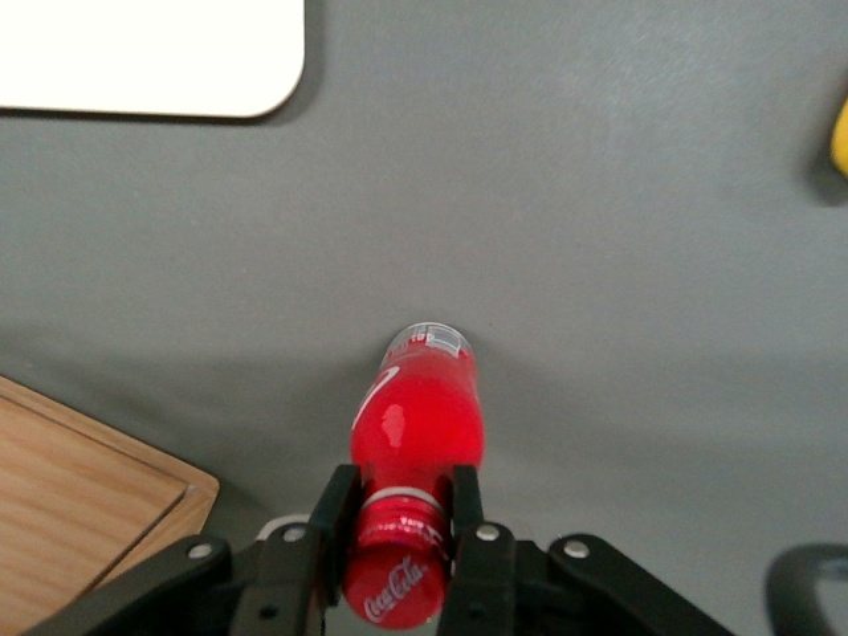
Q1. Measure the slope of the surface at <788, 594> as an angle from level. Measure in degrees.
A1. 1

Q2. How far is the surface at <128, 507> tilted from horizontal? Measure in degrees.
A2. 89

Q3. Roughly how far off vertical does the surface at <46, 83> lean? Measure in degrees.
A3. 90

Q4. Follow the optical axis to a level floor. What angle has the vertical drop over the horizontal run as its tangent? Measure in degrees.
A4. 78

